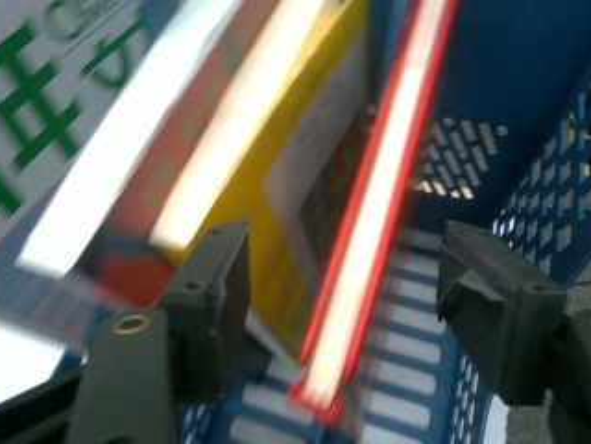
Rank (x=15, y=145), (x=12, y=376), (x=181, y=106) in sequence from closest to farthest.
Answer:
1. (x=181, y=106)
2. (x=15, y=145)
3. (x=12, y=376)

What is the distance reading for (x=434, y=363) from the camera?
12.11 inches

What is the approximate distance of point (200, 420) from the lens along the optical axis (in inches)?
10.72

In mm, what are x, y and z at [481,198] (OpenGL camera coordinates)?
(144, 18, -306)

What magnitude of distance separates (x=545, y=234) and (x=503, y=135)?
0.264ft

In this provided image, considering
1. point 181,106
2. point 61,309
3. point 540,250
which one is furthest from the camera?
point 61,309

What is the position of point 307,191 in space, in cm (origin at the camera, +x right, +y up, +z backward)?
(0.6, 1.5, -20.2)

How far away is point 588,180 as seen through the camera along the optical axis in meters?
0.156

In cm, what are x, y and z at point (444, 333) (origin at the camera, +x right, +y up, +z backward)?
(11.8, -8.9, -31.5)

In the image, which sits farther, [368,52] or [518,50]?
[368,52]

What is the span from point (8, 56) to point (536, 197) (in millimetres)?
251

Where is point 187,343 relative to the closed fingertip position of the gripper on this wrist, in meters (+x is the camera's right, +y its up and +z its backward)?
(-0.032, -0.015, 0.040)

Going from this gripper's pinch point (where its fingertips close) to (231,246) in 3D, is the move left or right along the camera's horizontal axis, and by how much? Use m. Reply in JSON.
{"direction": "left", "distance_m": 0.026}

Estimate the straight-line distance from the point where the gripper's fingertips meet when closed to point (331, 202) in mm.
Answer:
134

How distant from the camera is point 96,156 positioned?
116 millimetres

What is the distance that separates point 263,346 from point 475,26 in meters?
0.232

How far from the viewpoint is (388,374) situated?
0.308 metres

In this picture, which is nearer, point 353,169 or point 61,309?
point 61,309

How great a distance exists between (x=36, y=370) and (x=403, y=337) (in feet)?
1.004

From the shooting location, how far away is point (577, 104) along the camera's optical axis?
0.184 metres

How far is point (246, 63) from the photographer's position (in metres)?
0.157

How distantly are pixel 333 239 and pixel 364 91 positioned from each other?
0.322ft

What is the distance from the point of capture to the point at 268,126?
0.147 metres

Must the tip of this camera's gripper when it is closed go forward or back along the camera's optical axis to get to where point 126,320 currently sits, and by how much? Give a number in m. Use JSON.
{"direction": "back", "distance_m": 0.045}

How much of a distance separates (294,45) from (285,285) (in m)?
0.119

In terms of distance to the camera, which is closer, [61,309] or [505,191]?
[61,309]

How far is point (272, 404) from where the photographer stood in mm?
307
